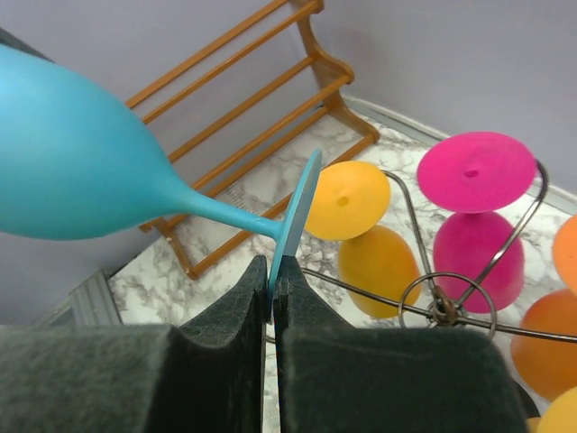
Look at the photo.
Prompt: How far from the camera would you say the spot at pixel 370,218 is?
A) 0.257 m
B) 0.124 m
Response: A)

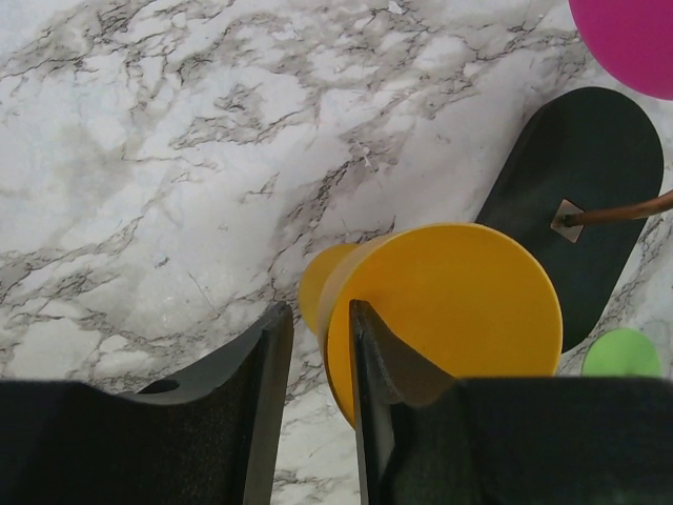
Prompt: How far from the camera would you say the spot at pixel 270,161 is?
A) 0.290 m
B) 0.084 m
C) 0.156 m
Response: A)

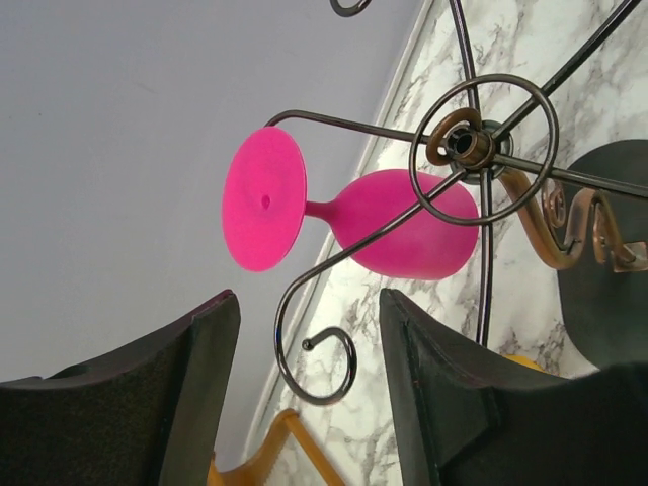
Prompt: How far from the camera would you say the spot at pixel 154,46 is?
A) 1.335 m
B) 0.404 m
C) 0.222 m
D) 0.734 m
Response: B)

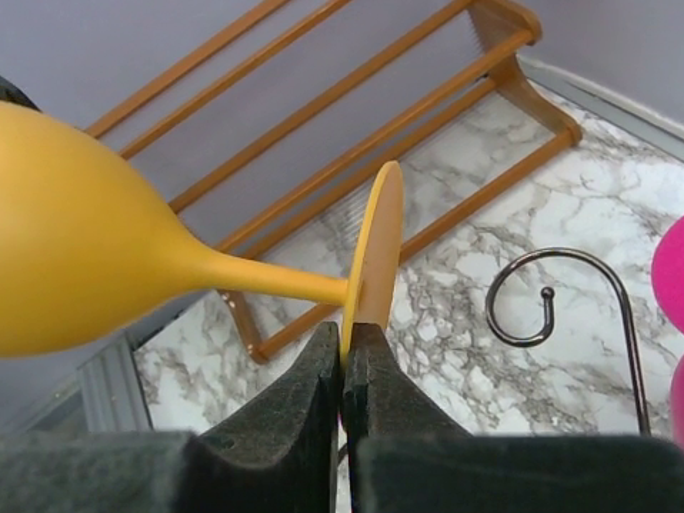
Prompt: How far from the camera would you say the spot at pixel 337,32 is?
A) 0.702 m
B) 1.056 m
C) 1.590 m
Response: A)

